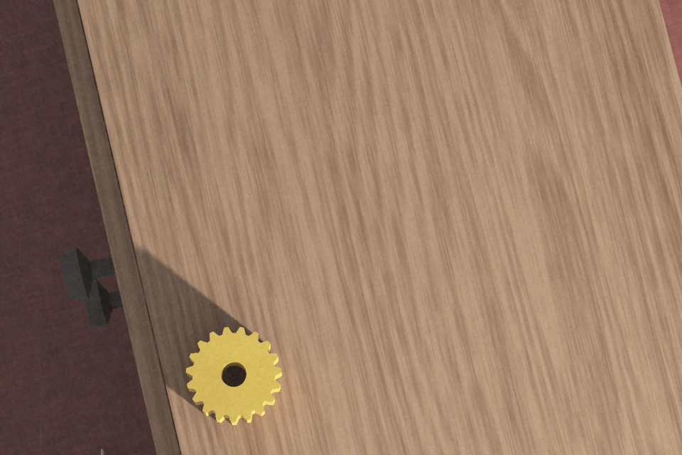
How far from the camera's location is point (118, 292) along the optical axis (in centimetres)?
136.8

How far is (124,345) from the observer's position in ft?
4.722

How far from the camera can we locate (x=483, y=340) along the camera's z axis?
1.163 m

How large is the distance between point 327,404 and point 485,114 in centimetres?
16.3

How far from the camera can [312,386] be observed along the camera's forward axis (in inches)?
45.59

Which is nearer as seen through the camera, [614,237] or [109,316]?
[614,237]

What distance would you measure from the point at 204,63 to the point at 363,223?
112 millimetres

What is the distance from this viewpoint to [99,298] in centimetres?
135.8

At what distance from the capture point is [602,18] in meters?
1.188

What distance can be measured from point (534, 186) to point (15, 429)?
16.19 inches

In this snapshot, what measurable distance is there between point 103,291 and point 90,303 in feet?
0.036

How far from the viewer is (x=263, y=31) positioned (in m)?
1.183

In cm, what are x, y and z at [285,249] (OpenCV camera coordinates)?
(-2.7, 1.1, 116.7)

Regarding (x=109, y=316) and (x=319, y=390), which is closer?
(x=319, y=390)

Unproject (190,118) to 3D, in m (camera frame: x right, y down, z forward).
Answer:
(-0.074, -0.054, 1.176)

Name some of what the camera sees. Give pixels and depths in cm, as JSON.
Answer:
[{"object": "gear", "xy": [225, 357], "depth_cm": 113.8}]

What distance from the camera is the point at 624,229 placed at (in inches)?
46.18

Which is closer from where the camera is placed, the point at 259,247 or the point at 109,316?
the point at 259,247
